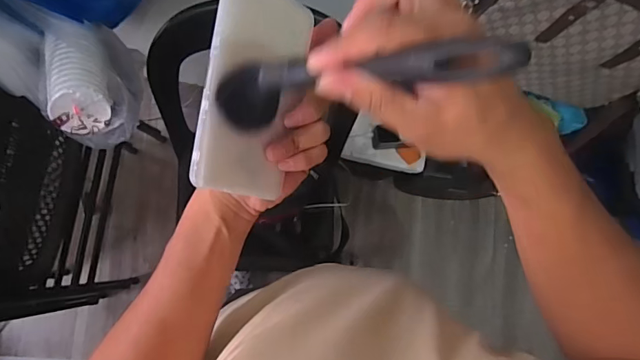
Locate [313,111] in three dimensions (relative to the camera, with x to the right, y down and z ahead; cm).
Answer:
(-0.6, -5.6, 35.3)

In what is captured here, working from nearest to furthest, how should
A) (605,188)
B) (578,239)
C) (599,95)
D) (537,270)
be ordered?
1. (578,239)
2. (537,270)
3. (599,95)
4. (605,188)

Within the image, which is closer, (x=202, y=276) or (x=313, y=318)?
(x=313, y=318)

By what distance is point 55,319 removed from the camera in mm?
1206

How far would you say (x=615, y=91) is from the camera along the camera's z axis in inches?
30.45

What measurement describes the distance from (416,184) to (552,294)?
98.5cm

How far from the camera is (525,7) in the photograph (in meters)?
0.644

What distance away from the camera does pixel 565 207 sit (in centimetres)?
28.5

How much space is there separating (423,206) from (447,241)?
14.7 cm

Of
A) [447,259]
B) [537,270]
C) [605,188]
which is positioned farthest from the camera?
[447,259]

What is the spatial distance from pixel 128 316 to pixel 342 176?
3.135 feet

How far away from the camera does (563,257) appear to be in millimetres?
302

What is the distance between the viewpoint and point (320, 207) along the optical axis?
1.002 meters

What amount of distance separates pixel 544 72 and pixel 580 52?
0.073m

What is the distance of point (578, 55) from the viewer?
706 millimetres

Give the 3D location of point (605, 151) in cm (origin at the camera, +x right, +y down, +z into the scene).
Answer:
(74.3, -7.1, 111.8)

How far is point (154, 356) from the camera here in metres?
0.330

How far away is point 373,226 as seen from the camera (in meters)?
1.461

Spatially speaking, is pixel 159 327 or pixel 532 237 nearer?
pixel 532 237

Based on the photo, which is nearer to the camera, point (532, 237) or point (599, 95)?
point (532, 237)

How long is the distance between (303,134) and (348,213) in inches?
42.95

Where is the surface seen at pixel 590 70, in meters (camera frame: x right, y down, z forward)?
(0.462, -0.186, 0.744)

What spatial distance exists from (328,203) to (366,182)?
45.0cm
